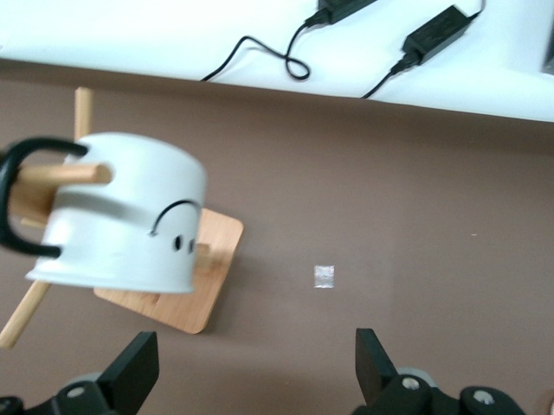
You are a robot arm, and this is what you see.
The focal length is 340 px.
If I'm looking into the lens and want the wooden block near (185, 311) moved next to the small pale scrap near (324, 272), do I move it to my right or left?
left
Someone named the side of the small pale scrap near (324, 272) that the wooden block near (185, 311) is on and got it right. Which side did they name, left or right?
left
